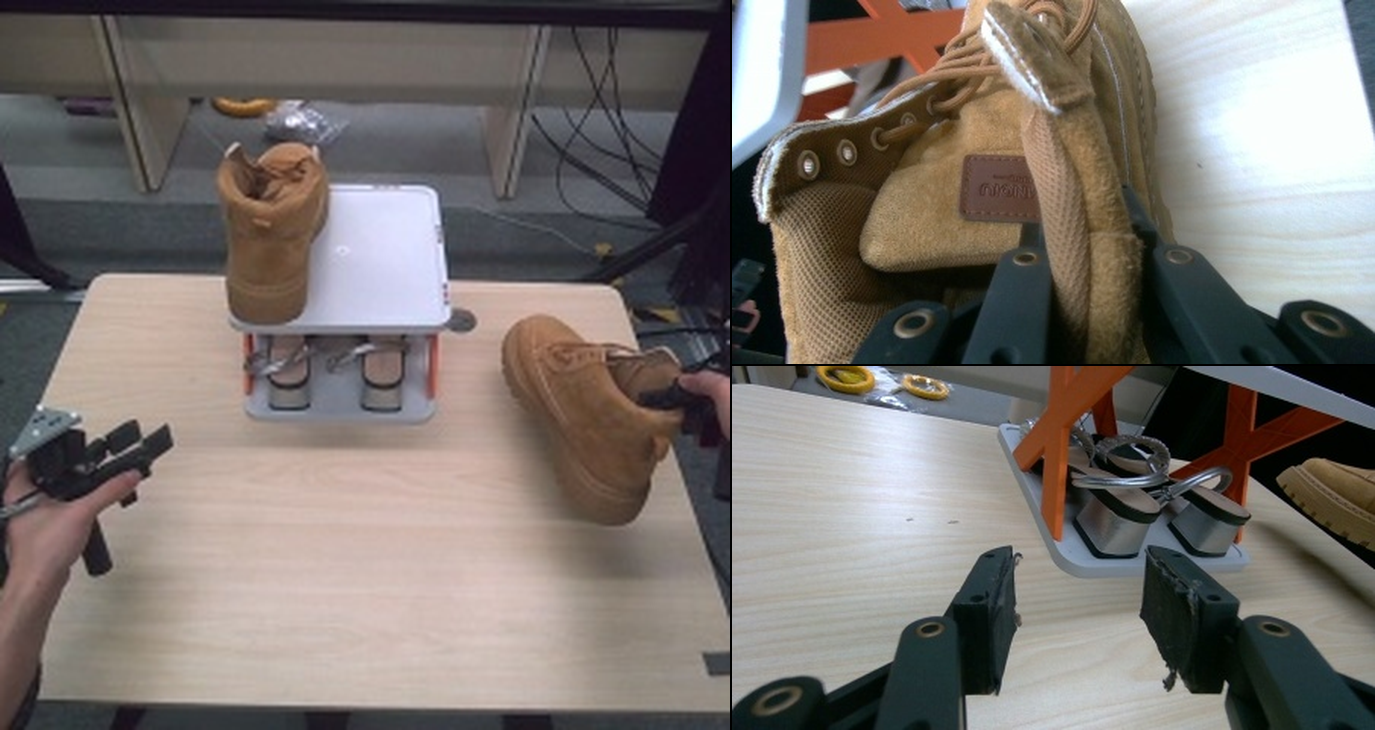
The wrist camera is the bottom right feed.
Tell me the distance between the point at x=1348, y=592 and the orange struts near x=1059, y=450. No need to be exact.
41 cm.
how far behind the point at x=1069, y=697, depth-wise, is the orange struts near x=1059, y=450? No need to be exact.
8 cm.
The point at x=1149, y=511 — depth? No need to be exact.
26 cm.
